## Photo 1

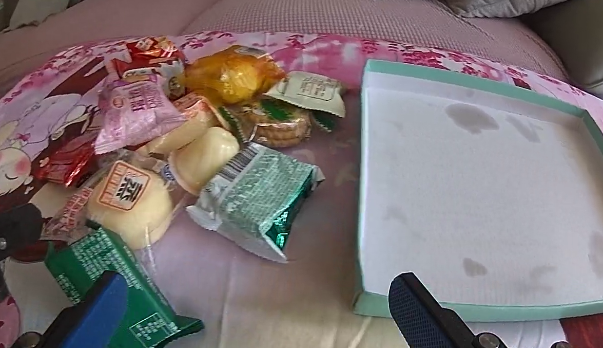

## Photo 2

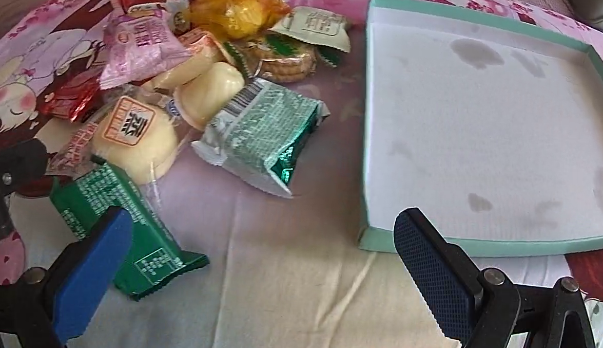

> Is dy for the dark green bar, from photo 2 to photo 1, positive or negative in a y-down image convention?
positive
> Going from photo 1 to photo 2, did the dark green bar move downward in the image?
no
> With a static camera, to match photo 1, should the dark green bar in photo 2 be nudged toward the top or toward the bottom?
toward the bottom
